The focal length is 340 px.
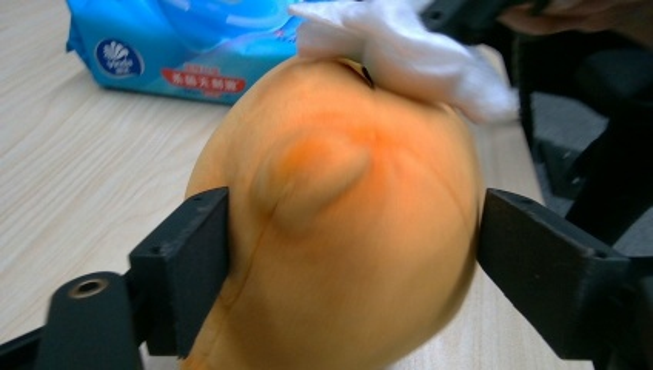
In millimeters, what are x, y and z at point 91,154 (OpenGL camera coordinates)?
(-155, 20, -219)

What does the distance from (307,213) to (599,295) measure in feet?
0.178

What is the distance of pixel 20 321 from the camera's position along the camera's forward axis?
149mm

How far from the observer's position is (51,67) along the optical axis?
0.916ft

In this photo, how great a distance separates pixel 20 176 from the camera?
202 mm

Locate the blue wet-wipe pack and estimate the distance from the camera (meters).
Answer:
(185,47), 0.228 meters

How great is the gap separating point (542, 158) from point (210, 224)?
1493mm

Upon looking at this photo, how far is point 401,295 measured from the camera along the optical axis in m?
0.075

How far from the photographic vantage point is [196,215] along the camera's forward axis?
75mm

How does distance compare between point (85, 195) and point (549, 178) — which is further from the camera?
point (549, 178)

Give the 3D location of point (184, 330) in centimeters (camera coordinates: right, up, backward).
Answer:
(-2.8, -2.9, -6.5)

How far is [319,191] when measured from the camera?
0.068 metres

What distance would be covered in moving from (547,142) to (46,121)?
5.104ft

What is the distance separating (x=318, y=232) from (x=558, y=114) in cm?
178.6

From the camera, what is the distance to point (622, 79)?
0.275m

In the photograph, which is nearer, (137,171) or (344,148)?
(344,148)

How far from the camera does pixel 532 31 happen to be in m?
0.171

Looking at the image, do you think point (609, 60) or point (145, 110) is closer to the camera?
point (145, 110)
